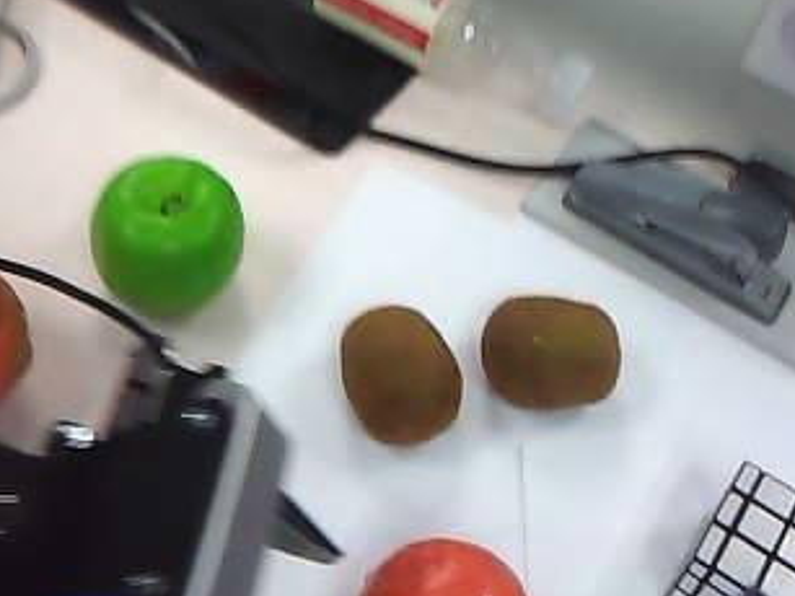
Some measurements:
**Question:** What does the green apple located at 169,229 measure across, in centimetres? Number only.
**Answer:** 7.5

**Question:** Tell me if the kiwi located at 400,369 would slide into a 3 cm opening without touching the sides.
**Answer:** Nope.

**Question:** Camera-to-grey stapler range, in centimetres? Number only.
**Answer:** 64.6

